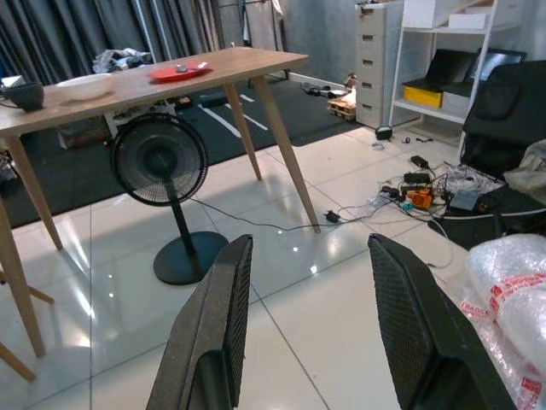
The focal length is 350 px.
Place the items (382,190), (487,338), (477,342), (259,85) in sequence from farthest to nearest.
(382,190) > (259,85) > (487,338) > (477,342)

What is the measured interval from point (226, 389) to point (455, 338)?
4.5 cm

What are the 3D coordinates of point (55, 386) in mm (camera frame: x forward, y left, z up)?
(986, 616, -530)

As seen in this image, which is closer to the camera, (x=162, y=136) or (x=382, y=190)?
(x=162, y=136)

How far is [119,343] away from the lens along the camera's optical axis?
1.080 m

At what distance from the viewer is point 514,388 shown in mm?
732

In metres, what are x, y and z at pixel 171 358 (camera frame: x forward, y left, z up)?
(0.067, 0.020, -0.031)

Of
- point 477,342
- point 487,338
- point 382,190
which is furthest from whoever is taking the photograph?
point 382,190

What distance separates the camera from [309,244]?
4.434 ft

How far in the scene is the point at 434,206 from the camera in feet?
4.691

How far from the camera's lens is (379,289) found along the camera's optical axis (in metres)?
0.103

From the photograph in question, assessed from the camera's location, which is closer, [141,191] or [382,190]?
[141,191]

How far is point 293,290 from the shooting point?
115.8 centimetres

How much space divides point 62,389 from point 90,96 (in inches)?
32.46

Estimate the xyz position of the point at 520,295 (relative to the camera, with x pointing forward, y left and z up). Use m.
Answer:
(0.720, -0.513, -0.200)

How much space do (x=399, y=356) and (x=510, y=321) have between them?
822mm

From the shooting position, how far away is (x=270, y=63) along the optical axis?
1.049m

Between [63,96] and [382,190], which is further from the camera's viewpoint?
[382,190]

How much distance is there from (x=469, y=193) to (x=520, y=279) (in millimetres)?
727

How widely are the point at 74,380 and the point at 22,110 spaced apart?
2.534 ft

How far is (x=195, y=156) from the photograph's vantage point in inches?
46.46

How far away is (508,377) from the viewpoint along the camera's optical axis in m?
0.746

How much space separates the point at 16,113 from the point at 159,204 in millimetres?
458
